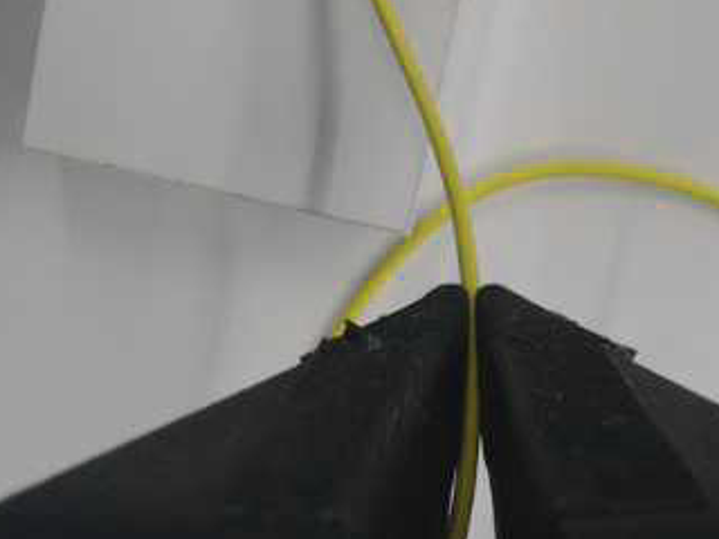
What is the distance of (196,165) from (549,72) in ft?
0.180

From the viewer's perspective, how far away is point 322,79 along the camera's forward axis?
194mm

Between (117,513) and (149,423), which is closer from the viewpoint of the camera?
(117,513)

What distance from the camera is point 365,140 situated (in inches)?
7.68

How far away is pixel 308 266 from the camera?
0.216 metres

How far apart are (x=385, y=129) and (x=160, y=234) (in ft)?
0.136

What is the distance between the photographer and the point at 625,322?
8.59 inches

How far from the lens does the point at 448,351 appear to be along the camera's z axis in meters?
0.145

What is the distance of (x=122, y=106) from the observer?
0.196m

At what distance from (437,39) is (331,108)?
17mm

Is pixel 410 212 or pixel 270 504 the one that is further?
pixel 410 212

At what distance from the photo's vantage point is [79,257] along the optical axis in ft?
0.709

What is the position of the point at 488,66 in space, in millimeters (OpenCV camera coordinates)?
(19, -30, 212)

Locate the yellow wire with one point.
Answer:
(432, 124)

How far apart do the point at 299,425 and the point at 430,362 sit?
3.3 centimetres

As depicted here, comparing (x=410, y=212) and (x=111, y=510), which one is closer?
(x=111, y=510)

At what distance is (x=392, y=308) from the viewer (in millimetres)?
217

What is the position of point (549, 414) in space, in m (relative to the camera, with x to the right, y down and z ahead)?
(0.014, 0.011, 0.106)
